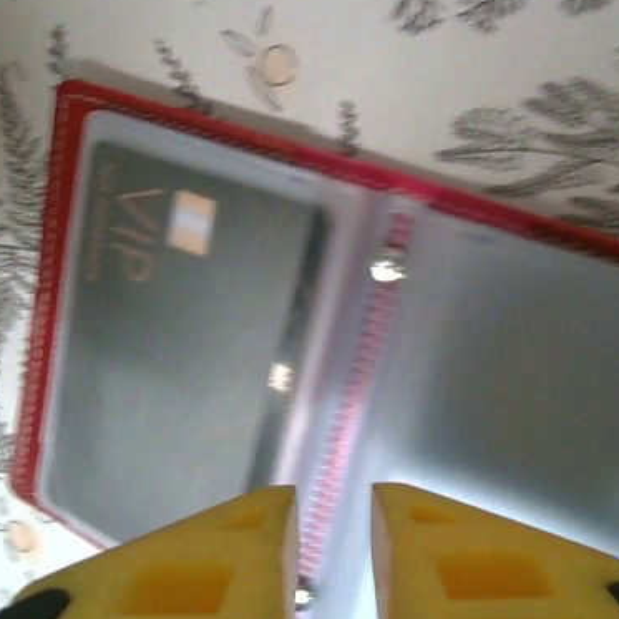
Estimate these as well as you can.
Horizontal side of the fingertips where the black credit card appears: left
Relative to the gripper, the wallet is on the left.
